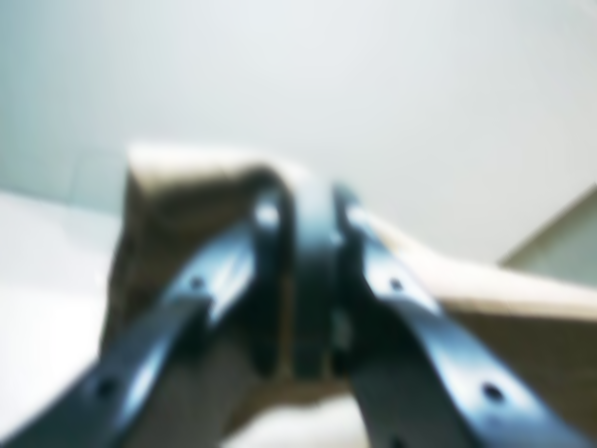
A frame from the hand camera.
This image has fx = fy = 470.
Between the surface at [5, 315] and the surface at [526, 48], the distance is 59.4 centimeters.
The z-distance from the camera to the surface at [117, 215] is 59.7 centimeters.
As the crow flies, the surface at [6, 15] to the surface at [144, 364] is 48.5 centimeters.
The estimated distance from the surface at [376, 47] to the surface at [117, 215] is 37.1 centimeters.
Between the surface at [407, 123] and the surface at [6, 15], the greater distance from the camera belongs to the surface at [407, 123].
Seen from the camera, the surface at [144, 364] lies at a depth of 6.5 centimeters.
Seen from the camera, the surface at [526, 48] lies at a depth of 48.9 centimeters.
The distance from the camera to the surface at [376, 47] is 47.2 centimeters.
